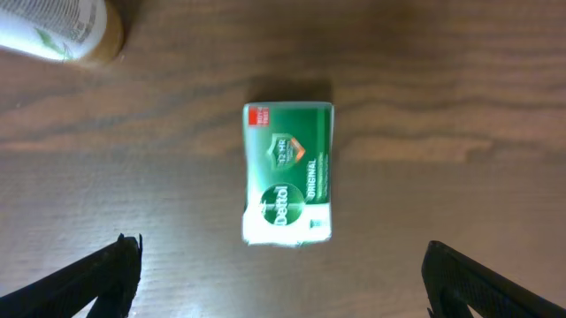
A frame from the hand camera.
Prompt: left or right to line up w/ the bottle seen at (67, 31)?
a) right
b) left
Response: b) left

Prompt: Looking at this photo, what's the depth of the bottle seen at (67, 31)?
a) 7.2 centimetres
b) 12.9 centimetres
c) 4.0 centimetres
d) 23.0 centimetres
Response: b) 12.9 centimetres

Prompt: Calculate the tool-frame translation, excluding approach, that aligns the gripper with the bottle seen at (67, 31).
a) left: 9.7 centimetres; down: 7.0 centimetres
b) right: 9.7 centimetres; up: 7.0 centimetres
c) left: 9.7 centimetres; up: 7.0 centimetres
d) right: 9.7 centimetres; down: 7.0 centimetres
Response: c) left: 9.7 centimetres; up: 7.0 centimetres

